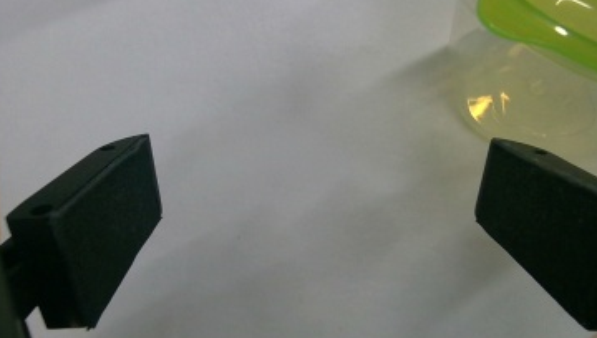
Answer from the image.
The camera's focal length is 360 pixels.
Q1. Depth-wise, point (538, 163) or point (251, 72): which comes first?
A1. Point (538, 163)

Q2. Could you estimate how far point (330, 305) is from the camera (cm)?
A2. 11.4 cm

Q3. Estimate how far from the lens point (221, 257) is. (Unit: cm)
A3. 12.1 cm

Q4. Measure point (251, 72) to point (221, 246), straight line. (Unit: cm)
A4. 7.6 cm

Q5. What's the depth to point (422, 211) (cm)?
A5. 12.6 cm

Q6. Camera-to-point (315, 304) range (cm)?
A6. 11.4 cm

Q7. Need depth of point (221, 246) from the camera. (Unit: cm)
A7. 12.3 cm

